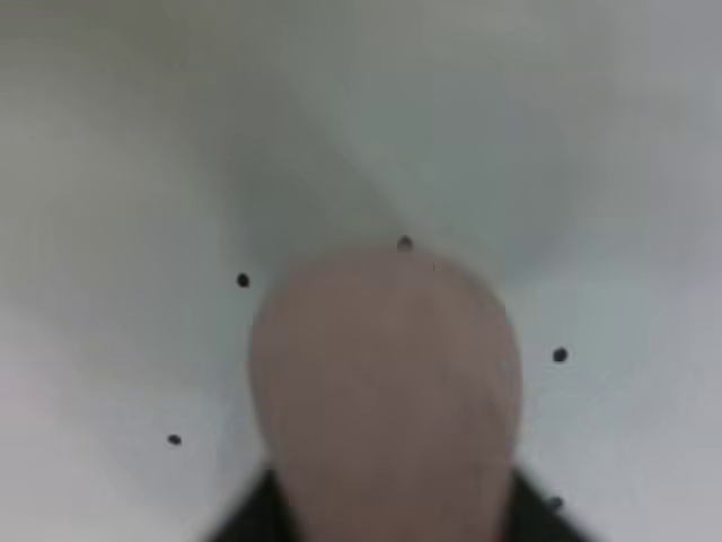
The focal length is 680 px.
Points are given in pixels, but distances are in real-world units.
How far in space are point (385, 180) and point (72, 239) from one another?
57mm

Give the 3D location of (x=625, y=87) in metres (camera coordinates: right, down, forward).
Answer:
(0.044, -0.031, 0.114)

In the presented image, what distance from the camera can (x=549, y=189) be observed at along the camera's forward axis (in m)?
0.118

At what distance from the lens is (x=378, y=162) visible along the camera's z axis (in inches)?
4.64

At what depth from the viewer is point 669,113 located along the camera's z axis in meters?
0.115

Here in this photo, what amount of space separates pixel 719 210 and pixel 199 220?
90mm

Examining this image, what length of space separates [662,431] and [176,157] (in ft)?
0.299

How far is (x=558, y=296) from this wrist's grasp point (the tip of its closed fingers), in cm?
4.1

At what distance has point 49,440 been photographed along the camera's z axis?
0.437 ft

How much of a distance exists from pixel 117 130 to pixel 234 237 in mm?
27

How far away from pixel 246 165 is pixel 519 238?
50mm

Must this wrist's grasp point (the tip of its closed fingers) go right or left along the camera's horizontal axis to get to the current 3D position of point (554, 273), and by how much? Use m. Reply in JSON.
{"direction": "right", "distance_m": 0.030}

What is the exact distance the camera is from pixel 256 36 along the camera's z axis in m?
0.114

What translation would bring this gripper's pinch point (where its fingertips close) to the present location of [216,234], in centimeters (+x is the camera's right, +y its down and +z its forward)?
(-3.0, -3.8, 0.2)

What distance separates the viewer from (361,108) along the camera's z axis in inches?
4.57

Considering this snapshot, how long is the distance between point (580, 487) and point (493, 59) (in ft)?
0.262

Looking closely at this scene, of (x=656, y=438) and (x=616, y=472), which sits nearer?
(x=656, y=438)

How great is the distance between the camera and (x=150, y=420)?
0.131m

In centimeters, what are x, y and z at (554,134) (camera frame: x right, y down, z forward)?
(3.3, -2.4, 11.6)

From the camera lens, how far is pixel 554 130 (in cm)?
11.6

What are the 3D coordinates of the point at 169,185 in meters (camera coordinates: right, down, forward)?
(-0.033, -0.016, 0.120)

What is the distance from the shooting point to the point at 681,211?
11.8 cm
